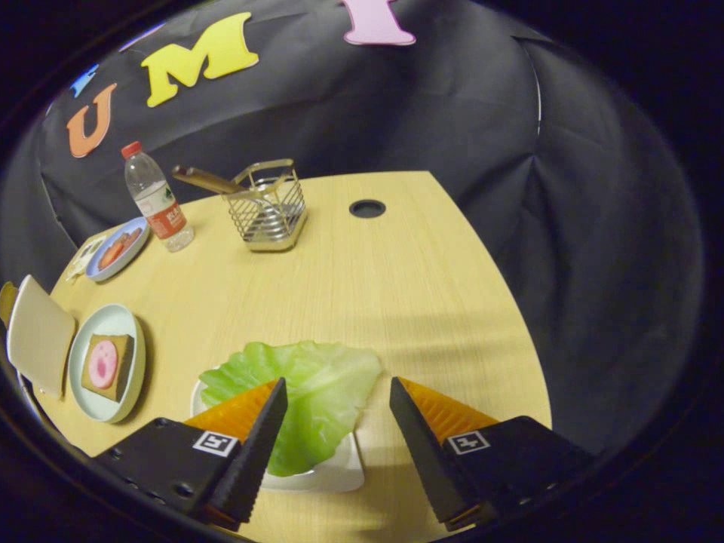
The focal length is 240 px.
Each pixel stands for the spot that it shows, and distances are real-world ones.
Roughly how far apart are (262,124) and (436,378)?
25.84 inches

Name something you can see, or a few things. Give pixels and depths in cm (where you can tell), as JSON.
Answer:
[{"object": "pale green lettuce leaf", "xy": [312, 392], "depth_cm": 15.6}, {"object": "round pale plate", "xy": [132, 373]}, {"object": "water bottle", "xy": [157, 200]}, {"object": "small white tray", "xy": [335, 473]}, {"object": "wire basket", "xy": [268, 207]}]

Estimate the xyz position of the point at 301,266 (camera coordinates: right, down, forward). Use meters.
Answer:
(-0.070, -0.007, 0.277)

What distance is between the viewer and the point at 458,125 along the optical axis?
0.48 metres

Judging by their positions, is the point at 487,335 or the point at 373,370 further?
the point at 487,335

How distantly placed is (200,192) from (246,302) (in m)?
0.56

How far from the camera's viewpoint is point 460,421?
0.268 ft

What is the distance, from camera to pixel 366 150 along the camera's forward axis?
21.73 inches

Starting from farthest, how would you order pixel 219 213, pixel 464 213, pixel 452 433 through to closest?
pixel 464 213
pixel 219 213
pixel 452 433

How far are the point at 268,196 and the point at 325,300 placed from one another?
154 mm

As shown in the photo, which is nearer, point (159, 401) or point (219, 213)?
point (159, 401)

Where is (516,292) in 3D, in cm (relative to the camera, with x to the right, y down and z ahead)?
(46.3, 7.0, 61.6)

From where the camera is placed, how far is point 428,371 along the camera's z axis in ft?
0.57

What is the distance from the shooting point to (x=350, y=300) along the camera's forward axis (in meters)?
0.23

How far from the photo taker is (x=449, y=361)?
17.7cm

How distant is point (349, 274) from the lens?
26.1 cm

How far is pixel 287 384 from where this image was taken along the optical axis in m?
0.16

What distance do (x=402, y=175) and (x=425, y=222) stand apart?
0.650 feet
